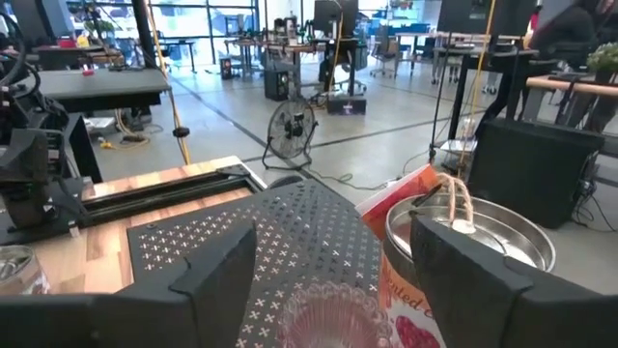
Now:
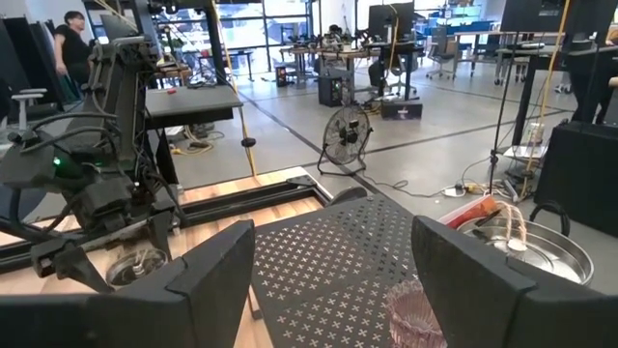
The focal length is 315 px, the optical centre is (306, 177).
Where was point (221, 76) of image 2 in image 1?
[151, 60]
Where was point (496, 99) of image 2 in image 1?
[433, 97]
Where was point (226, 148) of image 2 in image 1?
[165, 142]
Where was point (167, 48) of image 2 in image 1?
[95, 32]
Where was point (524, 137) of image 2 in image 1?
[458, 132]
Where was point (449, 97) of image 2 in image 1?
[391, 94]
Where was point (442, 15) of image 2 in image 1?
[384, 16]
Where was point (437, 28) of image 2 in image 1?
[380, 28]
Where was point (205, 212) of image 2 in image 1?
[114, 207]
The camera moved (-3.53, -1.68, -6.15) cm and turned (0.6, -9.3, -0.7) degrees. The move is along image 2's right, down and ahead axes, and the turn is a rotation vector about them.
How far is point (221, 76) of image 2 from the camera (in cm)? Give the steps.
Same point in image 1: (151, 60)
Lens distortion: small
With the camera's turn undone = (151, 60) rotated by (-0.6, 9.3, 0.7) degrees = (212, 69)
Shift in x = 212 − 221 = -9 px, too small to triangulate
Depth by eye ≈ 153.8 cm
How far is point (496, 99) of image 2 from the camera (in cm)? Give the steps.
Same point in image 1: (433, 97)
Lens distortion: small
With the camera's turn undone = (433, 97) rotated by (-0.6, 9.3, 0.7) degrees = (498, 96)
Shift in y = 96 − 99 = -3 px, too small to triangulate
Depth by eye ≈ 488.4 cm
